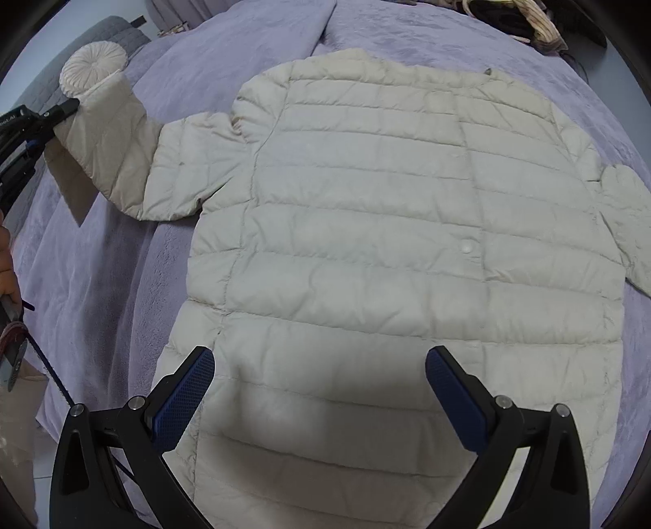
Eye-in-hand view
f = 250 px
Quick one: depth of the spot at (181,405)? No need to be exact. Write numbers in words.
Three inches

Give me the depth of the cream quilted puffer jacket located at (387,228). No need to be exact. Write numbers in words.
Six inches

Quick one: depth of the purple bedspread located at (122,285)? No need to be exact. Write numbers in words.
Eight inches

For the log: distance between the purple bedspread located at (122,285) and the cream quilted puffer jacket located at (387,228)? No need to be exact. Write numbers in words.
Ten inches

Say which is more distant from the camera: the spot at (182,288) or the spot at (214,91).
The spot at (214,91)

Depth reading at the spot at (424,378)? No need to be exact. Write numbers in words.
Five inches

